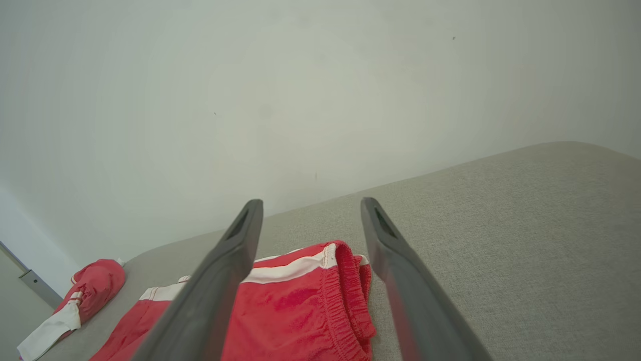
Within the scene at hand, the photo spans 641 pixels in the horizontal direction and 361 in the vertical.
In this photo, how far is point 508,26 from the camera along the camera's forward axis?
452 millimetres

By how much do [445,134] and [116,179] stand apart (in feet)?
3.152

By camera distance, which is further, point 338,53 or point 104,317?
point 338,53

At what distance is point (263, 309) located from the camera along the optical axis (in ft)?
0.834

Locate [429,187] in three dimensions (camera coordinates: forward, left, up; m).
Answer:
(0.392, -0.174, 0.021)

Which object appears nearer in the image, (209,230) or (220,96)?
(220,96)

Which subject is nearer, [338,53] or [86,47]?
[338,53]

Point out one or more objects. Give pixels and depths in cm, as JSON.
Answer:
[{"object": "shorts", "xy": [310, 311], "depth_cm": 22.1}]

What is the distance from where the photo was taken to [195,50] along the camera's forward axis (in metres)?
0.565

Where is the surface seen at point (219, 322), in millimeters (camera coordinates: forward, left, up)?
(66, 28, -33)

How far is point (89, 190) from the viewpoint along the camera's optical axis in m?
0.801

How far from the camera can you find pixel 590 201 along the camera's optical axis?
255 mm

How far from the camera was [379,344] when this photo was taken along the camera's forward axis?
0.693 feet

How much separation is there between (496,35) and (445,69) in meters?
0.104

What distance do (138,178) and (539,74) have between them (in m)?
1.056

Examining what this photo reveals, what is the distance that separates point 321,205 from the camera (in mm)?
481

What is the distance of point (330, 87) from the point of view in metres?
0.554

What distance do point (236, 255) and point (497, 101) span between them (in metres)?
0.632
